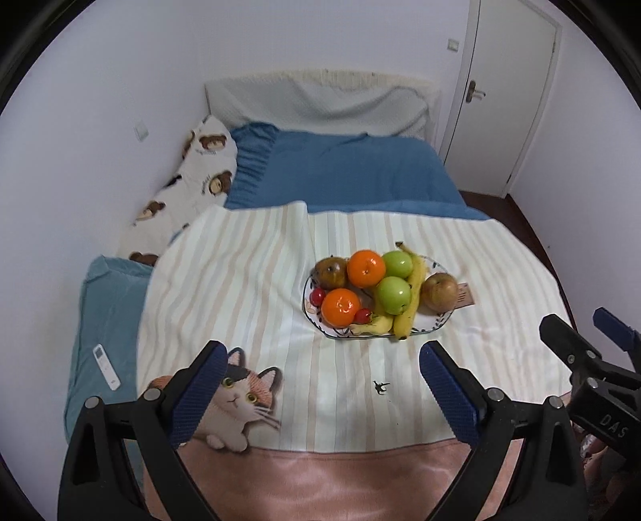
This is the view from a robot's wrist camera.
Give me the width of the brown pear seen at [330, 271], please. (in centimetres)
6.0 centimetres
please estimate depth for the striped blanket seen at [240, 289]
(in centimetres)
41.8 centimetres
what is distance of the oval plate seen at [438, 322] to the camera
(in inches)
15.1 inches
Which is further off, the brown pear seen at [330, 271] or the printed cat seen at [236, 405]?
the brown pear
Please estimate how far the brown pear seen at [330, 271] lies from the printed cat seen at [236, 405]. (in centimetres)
25.6 centimetres
